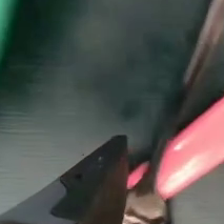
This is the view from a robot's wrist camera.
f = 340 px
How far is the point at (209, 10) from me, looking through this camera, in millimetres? 114 millimetres
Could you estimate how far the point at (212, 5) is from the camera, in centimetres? 11.4 centimetres
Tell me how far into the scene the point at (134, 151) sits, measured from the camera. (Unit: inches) 5.2 inches
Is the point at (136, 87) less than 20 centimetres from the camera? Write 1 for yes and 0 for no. 1
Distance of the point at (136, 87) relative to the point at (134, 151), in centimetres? 2.5 centimetres
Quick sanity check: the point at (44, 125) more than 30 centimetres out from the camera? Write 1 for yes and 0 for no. 0
